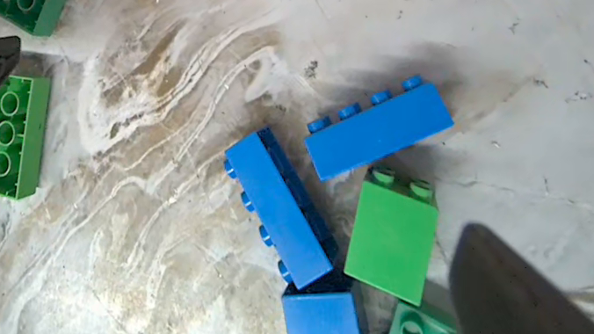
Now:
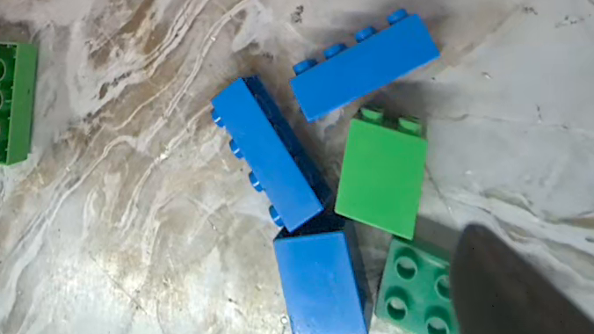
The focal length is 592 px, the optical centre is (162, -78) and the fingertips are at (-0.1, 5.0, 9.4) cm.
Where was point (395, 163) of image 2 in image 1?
[405, 227]
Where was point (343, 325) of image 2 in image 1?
out of view
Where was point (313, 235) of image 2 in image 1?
[321, 294]
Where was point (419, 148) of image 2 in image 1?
[429, 215]
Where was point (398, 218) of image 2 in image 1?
[406, 283]
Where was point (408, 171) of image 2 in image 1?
[417, 237]
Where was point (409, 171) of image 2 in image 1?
[418, 237]
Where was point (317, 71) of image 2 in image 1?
[332, 131]
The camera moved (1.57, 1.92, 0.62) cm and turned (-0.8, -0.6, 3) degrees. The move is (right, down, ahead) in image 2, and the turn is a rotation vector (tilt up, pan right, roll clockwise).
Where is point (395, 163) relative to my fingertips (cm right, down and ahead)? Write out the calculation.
In image 1: (405, 227)
Lens distortion: small, but non-square pixels can throw off triangulation
Depth ≈ 24.9 cm
Right of the camera ≈ 9.8 cm
Down from the camera ≈ 9.5 cm
Offset = (right, down, depth) − fingertips = (9.8, 9.5, 24.9) − (-0.1, 5.0, 9.4) = (9.9, 4.5, 15.5) cm
Between the fingers? no
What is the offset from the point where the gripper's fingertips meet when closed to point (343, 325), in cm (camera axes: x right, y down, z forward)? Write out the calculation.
In image 1: out of view, so can't triangulate
Depth ≈ 24.6 cm
Right of the camera ≈ 7.5 cm
Down from the camera ≈ 15.7 cm
Offset = (right, down, depth) − fingertips = (7.5, 15.7, 24.6) − (-0.1, 5.0, 9.4) = (7.6, 10.7, 15.2) cm
Between the fingers? no
